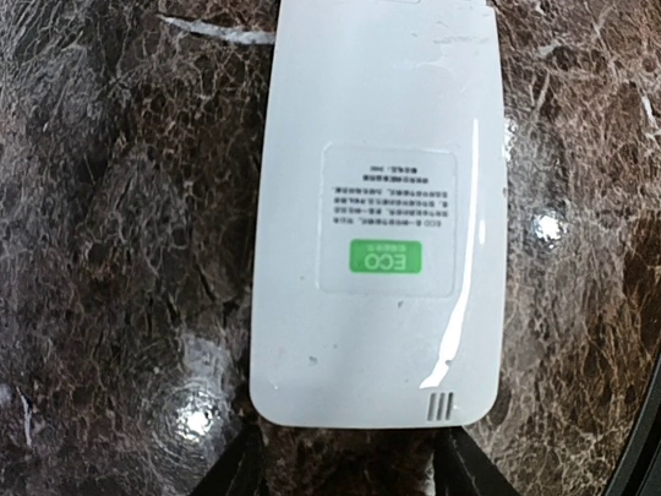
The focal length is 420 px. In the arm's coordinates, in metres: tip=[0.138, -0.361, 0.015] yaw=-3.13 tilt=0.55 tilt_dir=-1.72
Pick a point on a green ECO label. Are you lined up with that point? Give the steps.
Green ECO label: at (383, 257)
Where the gripper would land: (350, 435)
Offset right in the image ≈ 0.006 m
Offset up in the image ≈ 0.045 m
Image right, in the arm's axes = (cos(yaw), sin(yaw)) = (cos(-3.13), sin(-3.13)) = (-1.000, -0.012)
Image up, in the arm's axes = (-sin(yaw), cos(yaw)) = (0.012, -1.000)
Move = offset right · image right + offset up · image up = 0.006 · (-1.000, -0.012) + 0.045 · (0.012, -1.000) = (-0.005, -0.045) m
New position = tip + move = (0.138, -0.361) + (-0.005, -0.045) = (0.133, -0.406) m
Length of the move = √((-0.005)² + (-0.045)²) = 0.045 m
Lined up (within 0.02 m)? 0.045 ≥ 0.02, so no
